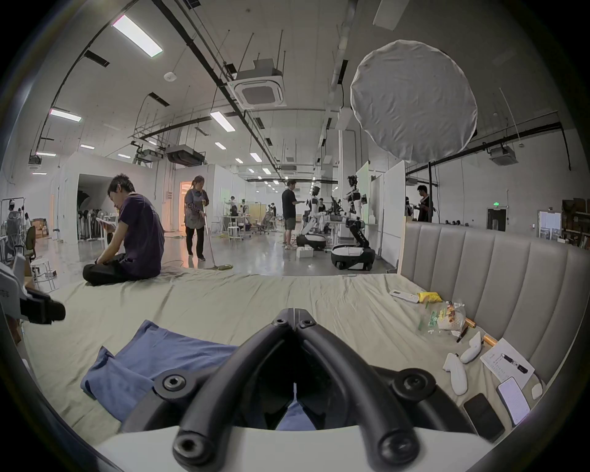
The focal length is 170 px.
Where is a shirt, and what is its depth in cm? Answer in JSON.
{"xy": [287, 197], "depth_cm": 422.7}
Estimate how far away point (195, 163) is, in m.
6.347
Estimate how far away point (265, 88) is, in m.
2.460
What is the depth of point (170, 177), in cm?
622.3
